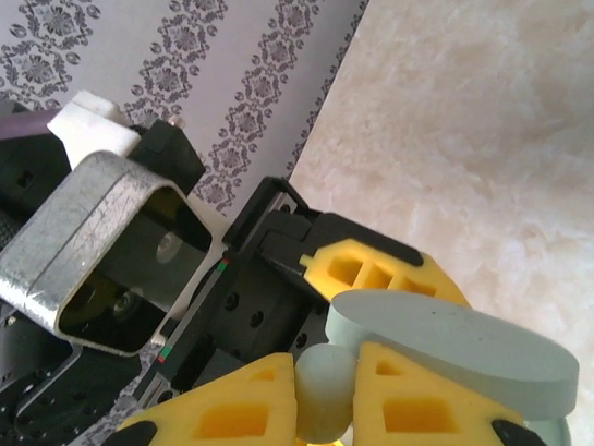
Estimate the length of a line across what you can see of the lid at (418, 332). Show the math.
Actual size ≈ 5.7 cm
Edge pixels: (334, 300), (575, 393)
Size in the image = √((575 - 334)² + (393 - 300)²) = 258 px
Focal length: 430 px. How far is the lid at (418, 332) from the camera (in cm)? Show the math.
Distance from the camera = focal length × actual size / size in the image = 430 × 5.7 / 258 = 9.5 cm
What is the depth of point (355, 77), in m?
0.62
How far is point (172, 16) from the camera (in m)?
0.56
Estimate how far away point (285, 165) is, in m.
0.72
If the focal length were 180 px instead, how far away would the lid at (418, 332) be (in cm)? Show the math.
Distance from the camera = focal length × actual size / size in the image = 180 × 5.7 / 258 = 4.0 cm
